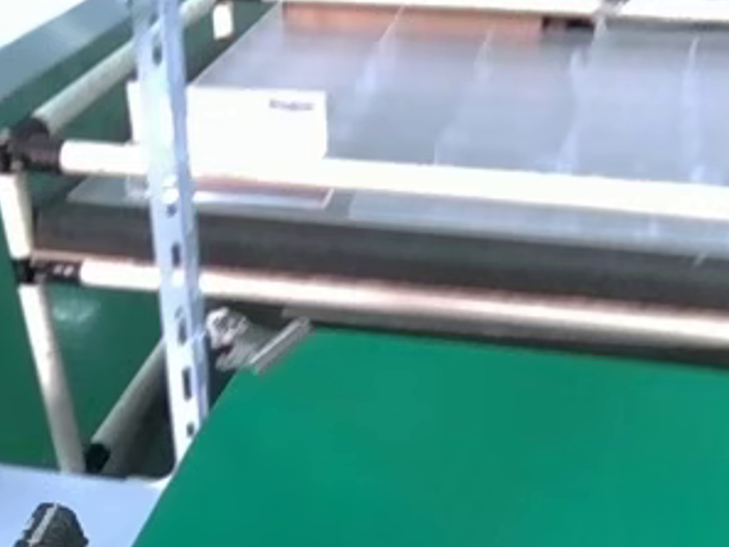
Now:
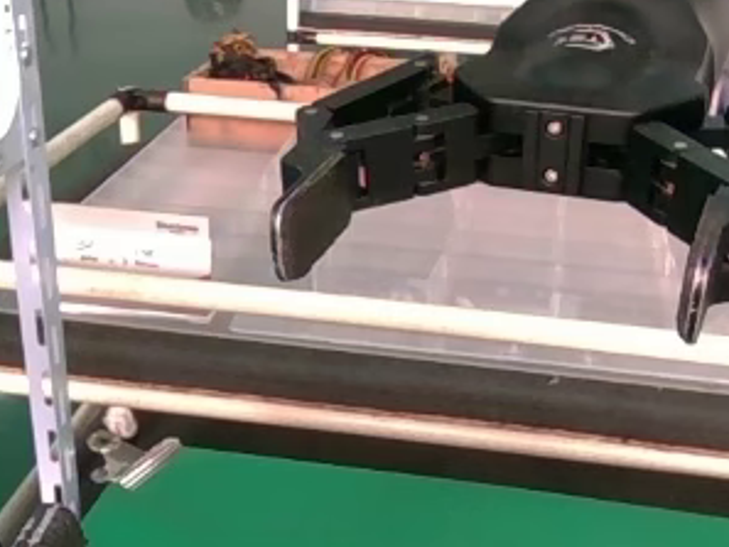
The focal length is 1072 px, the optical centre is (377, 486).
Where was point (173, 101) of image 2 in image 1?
out of view
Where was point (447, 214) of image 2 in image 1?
[570, 89]
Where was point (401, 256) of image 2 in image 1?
[525, 135]
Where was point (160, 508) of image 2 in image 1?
[288, 395]
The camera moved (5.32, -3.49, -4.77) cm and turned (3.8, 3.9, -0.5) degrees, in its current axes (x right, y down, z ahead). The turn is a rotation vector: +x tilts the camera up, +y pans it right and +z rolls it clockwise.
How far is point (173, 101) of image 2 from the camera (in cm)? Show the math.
Same point in image 1: out of view, so can't triangulate
Estimated depth ~ 155.7 cm
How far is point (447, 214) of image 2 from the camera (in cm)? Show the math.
Same point in image 1: (570, 89)
Lens distortion: small
Corrected for the turn = (570, 89) rotated by (-3.8, -3.9, 0.5) degrees = (495, 173)
Parallax in x = 495 - 447 = 48 px
Pixels from centre = 495 - 377 = 118 px
Depth = (focal length * move right - pixels from centre * move ahead) / parallax = (1072 * 5.32 - 118 * (-4.77)) / 48 = (5703.04 - (-562.86)) / 48 = 6265.9 / 48 = 130.5 cm
